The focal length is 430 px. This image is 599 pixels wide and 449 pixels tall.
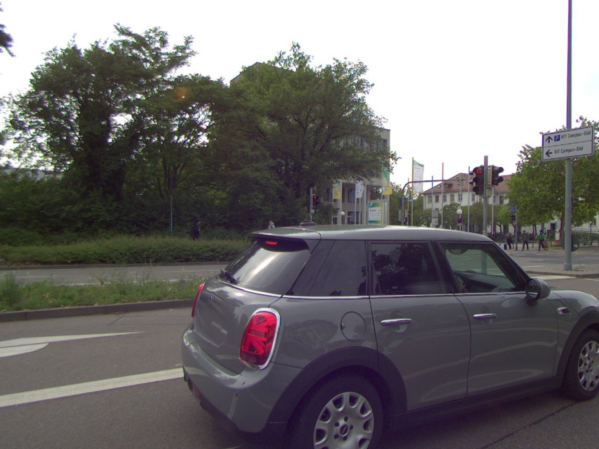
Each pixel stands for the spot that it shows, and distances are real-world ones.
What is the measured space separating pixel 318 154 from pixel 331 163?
8.65ft

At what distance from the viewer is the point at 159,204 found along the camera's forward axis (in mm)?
25324

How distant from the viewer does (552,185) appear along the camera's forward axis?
135ft

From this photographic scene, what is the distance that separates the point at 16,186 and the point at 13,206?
16.9 ft

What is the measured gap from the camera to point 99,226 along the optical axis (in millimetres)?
22978

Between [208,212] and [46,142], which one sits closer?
[46,142]

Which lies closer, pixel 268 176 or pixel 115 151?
pixel 115 151

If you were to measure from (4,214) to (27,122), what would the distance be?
449 centimetres

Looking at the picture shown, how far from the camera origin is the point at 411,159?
50.7 metres

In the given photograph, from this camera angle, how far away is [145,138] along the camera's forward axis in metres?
24.6

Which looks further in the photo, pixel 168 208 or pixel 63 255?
pixel 168 208

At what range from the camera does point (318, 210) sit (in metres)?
34.7

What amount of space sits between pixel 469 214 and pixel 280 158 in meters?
37.7

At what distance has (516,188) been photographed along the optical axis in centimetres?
4260

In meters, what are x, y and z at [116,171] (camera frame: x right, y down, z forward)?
(-10.82, -3.02, 25.70)

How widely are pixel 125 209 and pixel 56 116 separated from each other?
24.2 ft

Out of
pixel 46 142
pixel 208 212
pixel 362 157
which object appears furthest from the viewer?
pixel 362 157

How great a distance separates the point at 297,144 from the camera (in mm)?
35392

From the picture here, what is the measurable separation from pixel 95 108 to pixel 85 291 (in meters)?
19.0

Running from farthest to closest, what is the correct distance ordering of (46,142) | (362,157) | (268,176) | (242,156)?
(362,157), (242,156), (268,176), (46,142)

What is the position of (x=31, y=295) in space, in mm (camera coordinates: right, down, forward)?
(-4214, 1070, 6910)

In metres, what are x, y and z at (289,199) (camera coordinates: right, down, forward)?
(-0.70, -1.68, 29.57)

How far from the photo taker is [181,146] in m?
28.3
